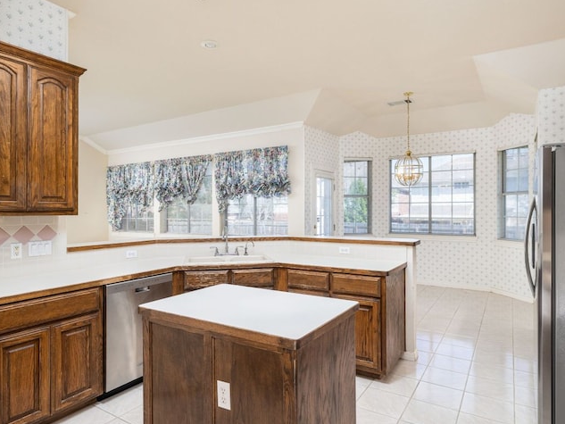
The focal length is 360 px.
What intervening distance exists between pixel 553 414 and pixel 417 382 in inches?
42.0

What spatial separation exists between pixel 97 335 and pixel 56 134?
1.47 m

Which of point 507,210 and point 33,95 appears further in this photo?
point 507,210

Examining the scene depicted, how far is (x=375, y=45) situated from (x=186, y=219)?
4.81 m

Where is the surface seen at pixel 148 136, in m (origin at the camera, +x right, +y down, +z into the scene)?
(-2.53, -1.43, 6.86)

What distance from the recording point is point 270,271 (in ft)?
11.6

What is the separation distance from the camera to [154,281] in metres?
3.01

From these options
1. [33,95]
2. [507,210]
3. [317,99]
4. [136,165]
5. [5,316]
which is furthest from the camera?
[136,165]

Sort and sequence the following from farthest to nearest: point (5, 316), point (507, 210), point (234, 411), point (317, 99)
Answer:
point (507, 210)
point (317, 99)
point (5, 316)
point (234, 411)

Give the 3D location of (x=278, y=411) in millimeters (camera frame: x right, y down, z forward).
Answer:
(-17, 763, 1394)

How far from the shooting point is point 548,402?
2.07 m

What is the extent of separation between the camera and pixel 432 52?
11.9 feet

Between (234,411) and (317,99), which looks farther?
(317,99)

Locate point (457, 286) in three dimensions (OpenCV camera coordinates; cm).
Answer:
(309, 133, 644)

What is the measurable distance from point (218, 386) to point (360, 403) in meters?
1.58

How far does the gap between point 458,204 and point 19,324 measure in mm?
6583

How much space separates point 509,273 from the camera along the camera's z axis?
5.84 meters

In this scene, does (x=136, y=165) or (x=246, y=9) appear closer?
(x=246, y=9)

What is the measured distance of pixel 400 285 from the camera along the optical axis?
3.33 metres

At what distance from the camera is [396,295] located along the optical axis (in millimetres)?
3218

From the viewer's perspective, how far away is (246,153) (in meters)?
5.94

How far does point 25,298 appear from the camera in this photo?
2176mm

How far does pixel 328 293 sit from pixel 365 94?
9.94 feet
